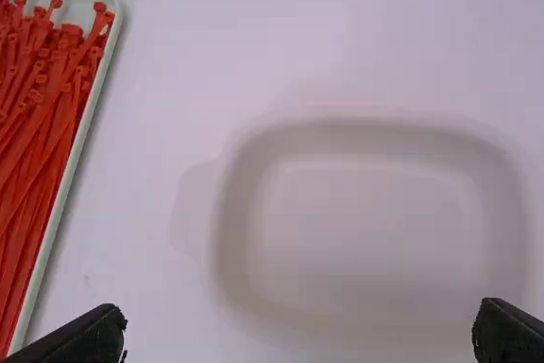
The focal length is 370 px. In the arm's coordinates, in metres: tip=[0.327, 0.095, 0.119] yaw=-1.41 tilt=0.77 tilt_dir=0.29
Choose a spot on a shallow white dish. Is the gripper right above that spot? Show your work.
Shallow white dish: at (368, 225)
Going straight down, the gripper lands at: (331, 314)
Offset right in the image ≈ 0.028 m
Offset up in the image ≈ 0.057 m
Image right, in the arm's axes = (cos(yaw), sin(yaw)) = (cos(-1.41), sin(-1.41)) = (0.160, -0.987)
Image up, in the arm's axes = (-sin(yaw), cos(yaw)) = (0.987, 0.160)
Move = offset right × image right + offset up × image up = 0.028 × (0.160, -0.987) + 0.057 × (0.987, 0.160) = (0.061, -0.019) m
New position = tip + move = (0.327, 0.095) + (0.061, -0.019) = (0.388, 0.076) m
Distance to move = √(0.061² + (-0.019)²) = 0.064 m
Lined up (within 0.02 m)? 0.064 ≥ 0.02, so no
